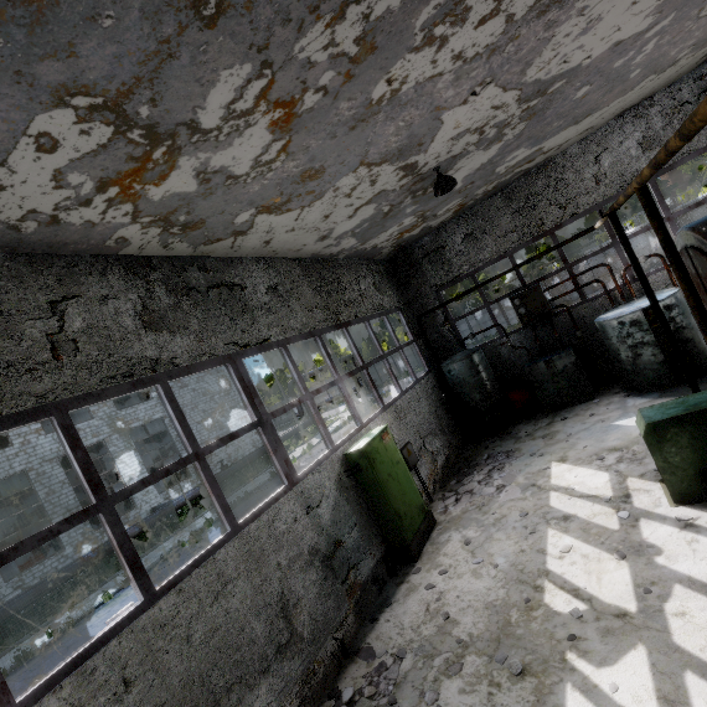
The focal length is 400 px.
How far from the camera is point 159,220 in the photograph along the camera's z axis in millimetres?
5414

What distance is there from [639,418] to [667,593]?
2637 mm

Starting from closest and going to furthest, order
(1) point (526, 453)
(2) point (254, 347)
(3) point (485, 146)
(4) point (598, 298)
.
(2) point (254, 347) → (3) point (485, 146) → (1) point (526, 453) → (4) point (598, 298)

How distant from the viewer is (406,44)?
14.5 ft

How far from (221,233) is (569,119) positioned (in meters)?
8.36

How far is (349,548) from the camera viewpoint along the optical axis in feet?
23.0

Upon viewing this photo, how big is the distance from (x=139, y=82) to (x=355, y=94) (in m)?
2.45

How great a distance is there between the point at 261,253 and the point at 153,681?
6.91 m

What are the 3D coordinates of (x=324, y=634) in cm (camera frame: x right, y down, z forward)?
(-44, 425, 587)

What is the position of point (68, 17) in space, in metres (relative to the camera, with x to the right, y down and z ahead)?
(-1.88, -2.21, 2.71)

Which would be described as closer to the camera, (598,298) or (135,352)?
(135,352)

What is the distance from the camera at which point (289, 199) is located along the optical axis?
259 inches

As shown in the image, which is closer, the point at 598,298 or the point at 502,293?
the point at 598,298

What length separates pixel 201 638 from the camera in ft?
14.9

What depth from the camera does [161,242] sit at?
5998 millimetres

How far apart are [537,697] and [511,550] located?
268 centimetres

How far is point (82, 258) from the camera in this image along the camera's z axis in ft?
17.4

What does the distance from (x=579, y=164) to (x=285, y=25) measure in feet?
35.7

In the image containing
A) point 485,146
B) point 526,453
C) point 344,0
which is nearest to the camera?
point 344,0

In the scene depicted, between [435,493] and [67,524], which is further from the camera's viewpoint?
[435,493]

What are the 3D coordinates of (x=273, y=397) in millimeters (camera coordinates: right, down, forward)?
(-12834, 7153, 63645)

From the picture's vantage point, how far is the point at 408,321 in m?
13.7

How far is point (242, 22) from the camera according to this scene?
3308mm
